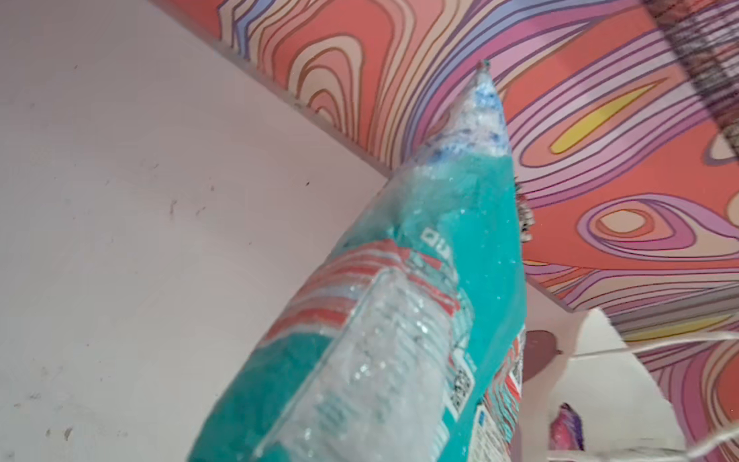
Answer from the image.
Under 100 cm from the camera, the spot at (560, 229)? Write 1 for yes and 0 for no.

1

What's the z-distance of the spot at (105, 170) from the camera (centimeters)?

About 40.8 cm

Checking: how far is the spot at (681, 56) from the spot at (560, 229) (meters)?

About 0.300 m

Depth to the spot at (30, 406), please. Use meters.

About 0.314 m

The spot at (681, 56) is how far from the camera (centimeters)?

About 52.5 cm

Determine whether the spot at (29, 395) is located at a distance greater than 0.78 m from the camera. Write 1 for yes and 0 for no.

0

